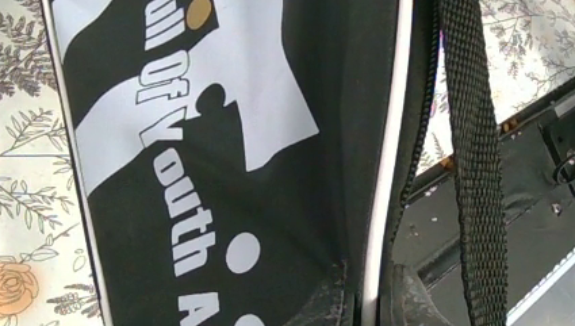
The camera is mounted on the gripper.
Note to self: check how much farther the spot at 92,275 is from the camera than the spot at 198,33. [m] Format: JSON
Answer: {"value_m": 0.126}
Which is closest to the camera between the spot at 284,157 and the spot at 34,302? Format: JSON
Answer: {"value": "spot at 284,157"}
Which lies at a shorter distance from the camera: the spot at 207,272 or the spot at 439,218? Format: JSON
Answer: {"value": "spot at 207,272"}
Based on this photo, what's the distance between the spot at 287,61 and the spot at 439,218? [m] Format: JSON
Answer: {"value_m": 0.295}
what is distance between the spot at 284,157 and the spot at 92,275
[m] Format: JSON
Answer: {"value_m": 0.199}
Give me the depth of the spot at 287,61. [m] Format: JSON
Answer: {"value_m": 0.164}
